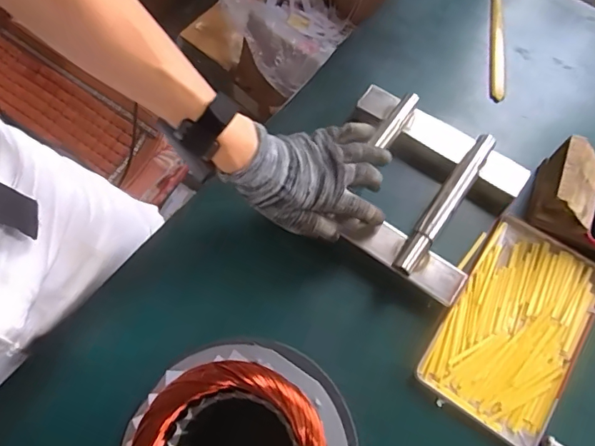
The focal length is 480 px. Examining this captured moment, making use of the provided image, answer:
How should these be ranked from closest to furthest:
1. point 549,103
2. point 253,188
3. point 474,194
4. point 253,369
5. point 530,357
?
point 253,369 < point 253,188 < point 530,357 < point 474,194 < point 549,103

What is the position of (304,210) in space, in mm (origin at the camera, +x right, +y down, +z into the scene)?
(6, -12, 436)

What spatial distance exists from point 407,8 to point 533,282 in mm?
379

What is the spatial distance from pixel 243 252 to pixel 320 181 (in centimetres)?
11.7

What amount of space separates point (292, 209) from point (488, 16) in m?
0.425

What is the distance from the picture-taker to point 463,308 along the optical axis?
0.481 m

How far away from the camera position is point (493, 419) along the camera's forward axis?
450 millimetres

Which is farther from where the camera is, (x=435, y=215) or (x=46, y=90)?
(x=46, y=90)

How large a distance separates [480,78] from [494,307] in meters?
0.276

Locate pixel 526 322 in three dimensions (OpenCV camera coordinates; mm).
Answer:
(220, 95, 481)

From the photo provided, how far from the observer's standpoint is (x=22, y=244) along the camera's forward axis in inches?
15.79

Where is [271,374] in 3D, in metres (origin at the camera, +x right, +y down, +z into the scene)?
(-0.018, 0.100, 0.327)

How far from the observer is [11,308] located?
1.298 ft

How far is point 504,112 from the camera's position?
0.574 m

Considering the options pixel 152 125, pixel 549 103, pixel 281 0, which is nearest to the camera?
pixel 549 103

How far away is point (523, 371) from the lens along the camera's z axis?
1.515ft

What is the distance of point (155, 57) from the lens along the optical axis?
1.135 ft

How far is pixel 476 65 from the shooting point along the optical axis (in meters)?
0.592

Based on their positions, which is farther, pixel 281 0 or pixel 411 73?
pixel 281 0

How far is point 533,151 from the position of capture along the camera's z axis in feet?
1.847

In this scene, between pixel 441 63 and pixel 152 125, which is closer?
pixel 441 63

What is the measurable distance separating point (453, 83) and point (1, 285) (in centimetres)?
52.0

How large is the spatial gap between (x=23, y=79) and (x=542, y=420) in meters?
0.886
